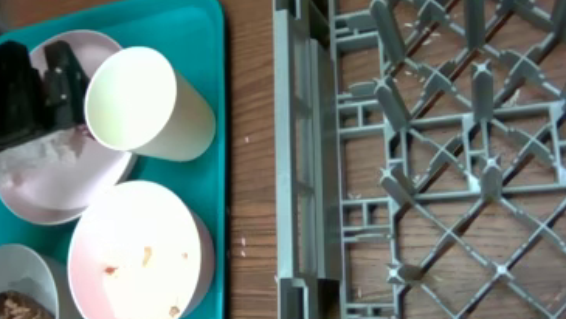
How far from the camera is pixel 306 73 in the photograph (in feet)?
1.08

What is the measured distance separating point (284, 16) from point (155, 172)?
196 millimetres

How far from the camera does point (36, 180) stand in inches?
18.95

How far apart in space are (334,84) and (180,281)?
0.630ft

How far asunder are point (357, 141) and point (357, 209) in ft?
0.17

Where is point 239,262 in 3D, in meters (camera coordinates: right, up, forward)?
(-0.034, -0.081, 0.391)

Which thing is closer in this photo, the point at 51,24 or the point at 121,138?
the point at 121,138

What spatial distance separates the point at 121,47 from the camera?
462 mm

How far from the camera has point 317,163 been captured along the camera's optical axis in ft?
1.06

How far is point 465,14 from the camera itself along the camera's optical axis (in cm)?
33.2

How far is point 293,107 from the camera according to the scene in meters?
0.30

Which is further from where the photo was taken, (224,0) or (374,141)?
(224,0)

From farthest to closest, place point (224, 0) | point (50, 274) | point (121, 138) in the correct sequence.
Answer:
point (224, 0)
point (50, 274)
point (121, 138)

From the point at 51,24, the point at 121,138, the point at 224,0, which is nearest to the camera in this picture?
the point at 121,138

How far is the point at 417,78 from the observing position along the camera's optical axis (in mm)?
365

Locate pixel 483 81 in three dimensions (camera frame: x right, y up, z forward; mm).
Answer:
(107, 41, 273)

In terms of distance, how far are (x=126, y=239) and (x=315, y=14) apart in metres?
0.23

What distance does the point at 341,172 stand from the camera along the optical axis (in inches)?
14.38

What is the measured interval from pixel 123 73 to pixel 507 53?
0.859 feet

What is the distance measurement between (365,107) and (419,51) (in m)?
0.06

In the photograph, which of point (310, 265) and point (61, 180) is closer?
point (310, 265)

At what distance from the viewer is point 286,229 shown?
10.83 inches

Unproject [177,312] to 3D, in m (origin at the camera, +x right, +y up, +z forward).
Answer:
(-0.083, -0.120, 0.386)
